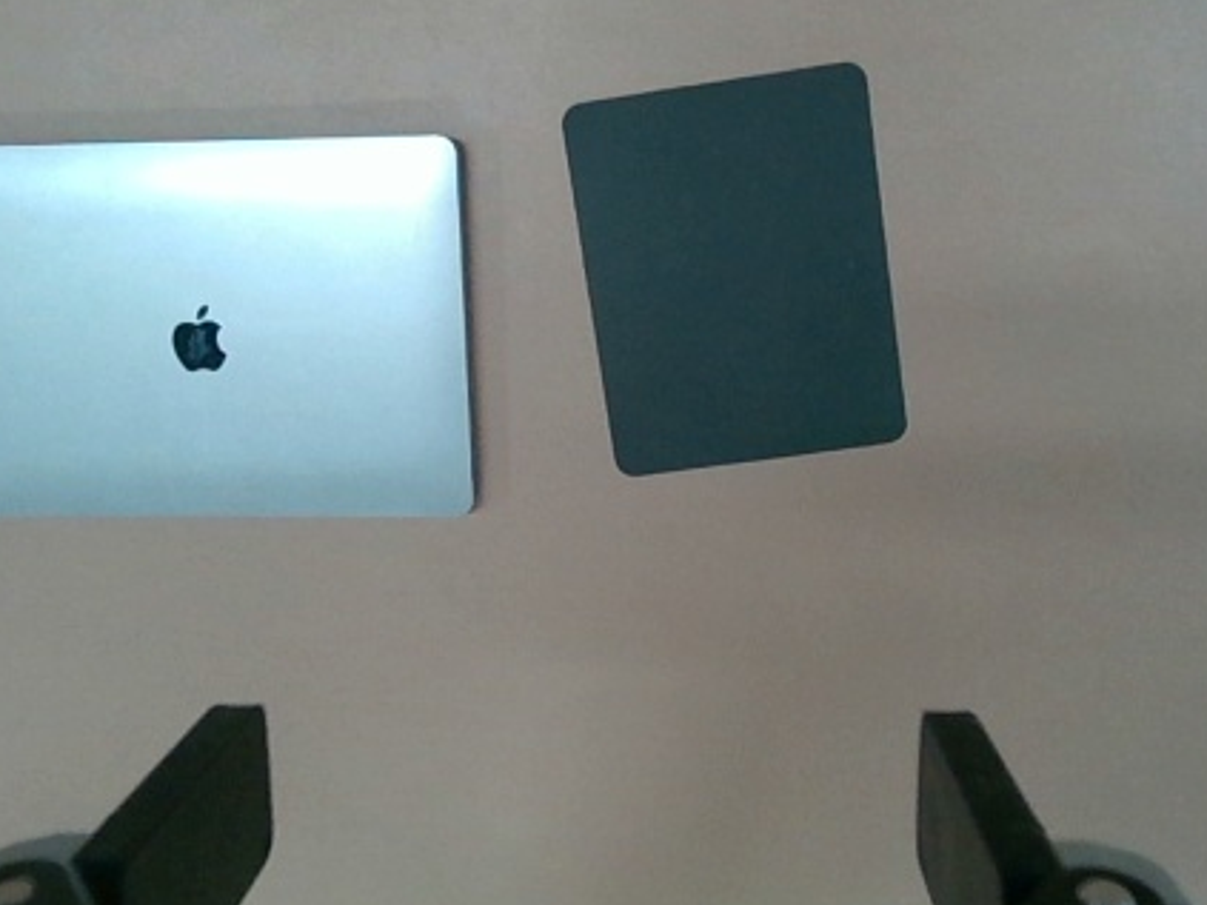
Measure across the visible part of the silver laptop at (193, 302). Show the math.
Real size: about 21.1 cm
Opposite edges: (190, 144), (198, 515)
Size in pixels = sqrt((198 - 190)^2 + (515 - 144)^2) = 371 px
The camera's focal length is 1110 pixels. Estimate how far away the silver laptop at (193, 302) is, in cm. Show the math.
Depth = focal length * real size / size in pixels = 1110 * 21.1 / 371 = 63.1 cm
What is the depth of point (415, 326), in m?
0.610
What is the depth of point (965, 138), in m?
0.591
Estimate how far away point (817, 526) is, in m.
0.629
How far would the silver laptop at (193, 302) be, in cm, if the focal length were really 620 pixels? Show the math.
Depth = focal length * real size / size in pixels = 620 * 21.1 / 371 = 35.3 cm
